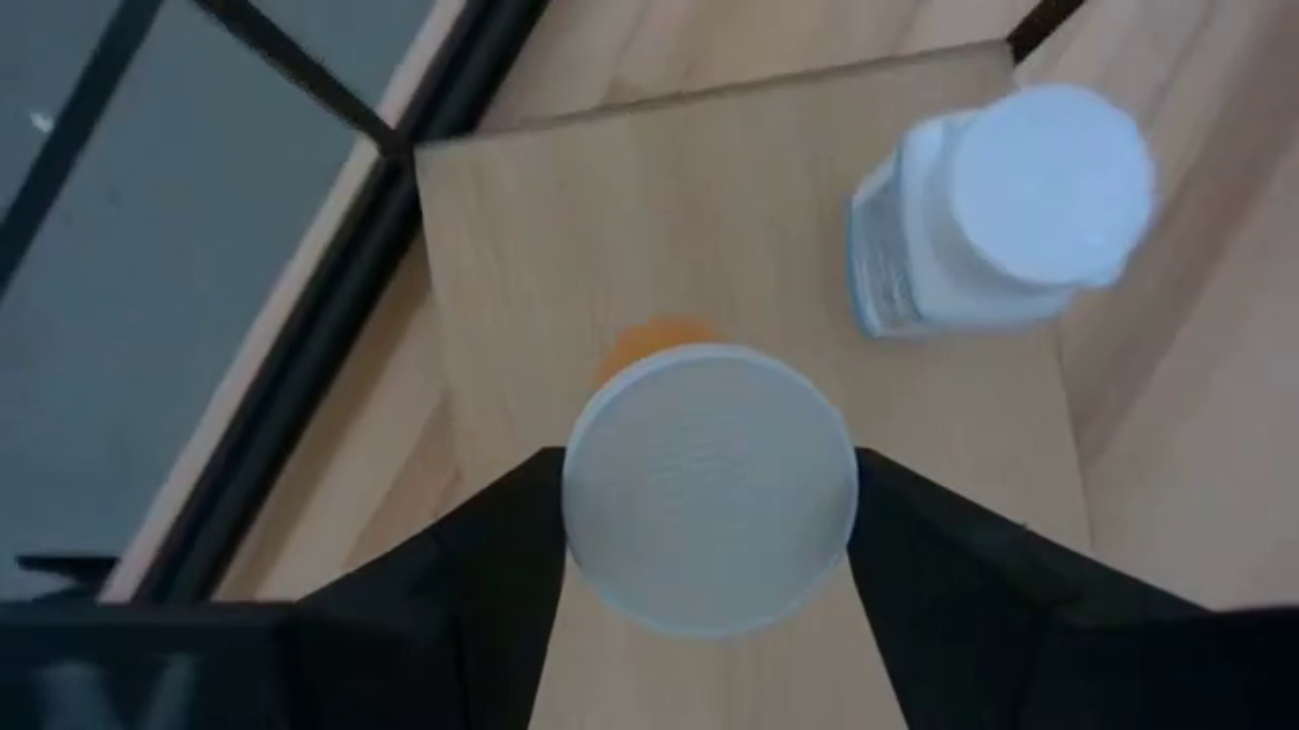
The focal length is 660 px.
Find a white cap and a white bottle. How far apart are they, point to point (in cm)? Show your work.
White cap: at (1052, 169), depth ≈ 12.3 cm
White bottle: at (999, 220), depth ≈ 12.4 cm
Gap in the image plane ≈ 1.4 cm
Depth gap = 12.4 − 12.3 = 0.1 cm
Total distance = √(gap in the image plane² + depth gap²) = √(1.4² + 0.1²) = 1.4 cm
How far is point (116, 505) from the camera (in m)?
1.176
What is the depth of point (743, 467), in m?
0.096
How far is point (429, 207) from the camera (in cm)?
21.6
